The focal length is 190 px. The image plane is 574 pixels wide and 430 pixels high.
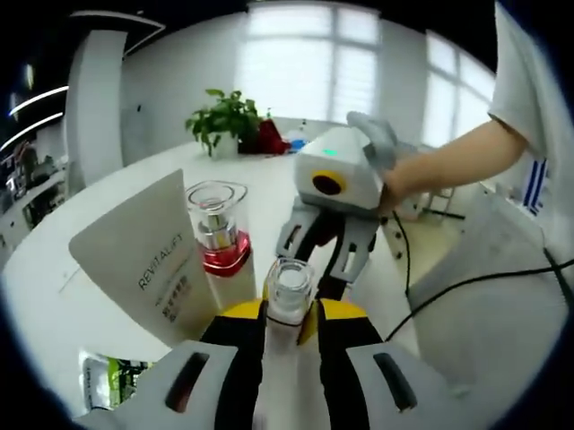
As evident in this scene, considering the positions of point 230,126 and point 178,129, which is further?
point 178,129

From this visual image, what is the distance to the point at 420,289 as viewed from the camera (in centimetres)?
21.8

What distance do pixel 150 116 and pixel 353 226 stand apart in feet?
11.133

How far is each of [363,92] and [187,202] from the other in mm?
2446

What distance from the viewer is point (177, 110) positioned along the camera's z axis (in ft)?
6.846

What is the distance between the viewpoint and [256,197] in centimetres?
49.1

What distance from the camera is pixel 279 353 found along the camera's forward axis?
0.537 feet

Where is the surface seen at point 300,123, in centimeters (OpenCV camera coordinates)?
(12.3, -109.5, 211.4)

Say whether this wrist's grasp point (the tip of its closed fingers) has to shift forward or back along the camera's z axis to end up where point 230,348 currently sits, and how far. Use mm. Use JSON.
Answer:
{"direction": "back", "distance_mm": 70}

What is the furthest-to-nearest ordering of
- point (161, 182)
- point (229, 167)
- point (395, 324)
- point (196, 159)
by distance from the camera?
point (196, 159)
point (229, 167)
point (395, 324)
point (161, 182)

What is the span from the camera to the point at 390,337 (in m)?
0.174

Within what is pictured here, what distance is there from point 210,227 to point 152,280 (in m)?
0.050

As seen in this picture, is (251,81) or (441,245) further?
(251,81)

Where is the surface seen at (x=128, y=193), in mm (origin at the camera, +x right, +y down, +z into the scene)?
(-539, -66, 459)

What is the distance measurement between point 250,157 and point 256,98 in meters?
1.619

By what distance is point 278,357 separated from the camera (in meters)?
0.159

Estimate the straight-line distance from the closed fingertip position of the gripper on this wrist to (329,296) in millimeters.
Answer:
46

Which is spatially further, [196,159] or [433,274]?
[196,159]

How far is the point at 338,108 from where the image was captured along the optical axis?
6.488 ft

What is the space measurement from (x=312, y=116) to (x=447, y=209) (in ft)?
7.945

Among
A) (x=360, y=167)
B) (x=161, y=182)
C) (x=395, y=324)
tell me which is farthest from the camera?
(x=395, y=324)

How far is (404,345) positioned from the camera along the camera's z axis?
0.530 feet

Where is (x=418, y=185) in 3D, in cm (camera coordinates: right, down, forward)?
(16.2, -3.6, 20.1)

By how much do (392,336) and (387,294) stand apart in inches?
2.89

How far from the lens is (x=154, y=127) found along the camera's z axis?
220.3cm

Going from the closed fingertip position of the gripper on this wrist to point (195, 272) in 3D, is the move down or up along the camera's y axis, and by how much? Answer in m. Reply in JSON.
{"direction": "up", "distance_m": 0.020}

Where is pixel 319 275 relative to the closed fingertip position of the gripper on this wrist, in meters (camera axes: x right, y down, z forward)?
(0.046, 0.042, 0.149)
